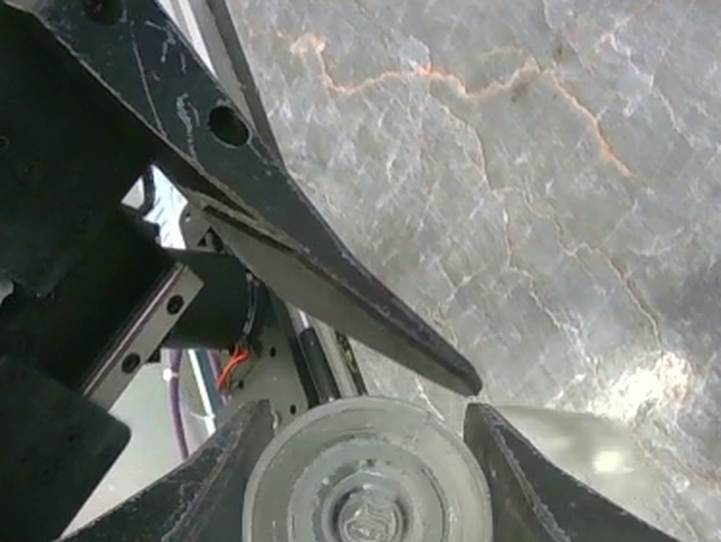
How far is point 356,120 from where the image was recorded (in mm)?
438

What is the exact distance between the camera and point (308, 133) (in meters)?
0.472

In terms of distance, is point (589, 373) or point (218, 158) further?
point (589, 373)

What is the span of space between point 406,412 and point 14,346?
0.377 ft

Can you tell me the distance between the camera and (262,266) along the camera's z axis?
0.608 ft

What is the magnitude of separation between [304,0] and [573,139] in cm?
23.3

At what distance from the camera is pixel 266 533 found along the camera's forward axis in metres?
0.112

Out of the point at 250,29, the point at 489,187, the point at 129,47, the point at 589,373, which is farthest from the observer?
the point at 250,29

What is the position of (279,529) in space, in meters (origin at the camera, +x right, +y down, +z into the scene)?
(-0.012, 0.039, 0.112)

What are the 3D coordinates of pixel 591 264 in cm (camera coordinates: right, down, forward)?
(9.8, -0.3, 31.7)

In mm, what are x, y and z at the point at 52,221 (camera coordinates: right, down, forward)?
(-66, -10, 164)

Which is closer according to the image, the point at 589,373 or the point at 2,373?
the point at 2,373

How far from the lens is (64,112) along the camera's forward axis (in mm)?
158

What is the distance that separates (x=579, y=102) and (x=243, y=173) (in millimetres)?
214

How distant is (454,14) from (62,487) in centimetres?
29.9

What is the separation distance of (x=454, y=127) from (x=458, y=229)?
5.2 cm

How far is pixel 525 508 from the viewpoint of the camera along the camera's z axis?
0.293 ft

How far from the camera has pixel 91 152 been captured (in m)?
0.166

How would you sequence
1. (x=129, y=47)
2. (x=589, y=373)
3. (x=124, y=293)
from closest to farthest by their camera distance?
(x=129, y=47) → (x=124, y=293) → (x=589, y=373)

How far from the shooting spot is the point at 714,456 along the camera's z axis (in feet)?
0.887

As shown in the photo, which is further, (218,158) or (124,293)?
(124,293)

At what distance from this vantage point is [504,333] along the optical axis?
0.347 m

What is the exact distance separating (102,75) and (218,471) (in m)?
0.083
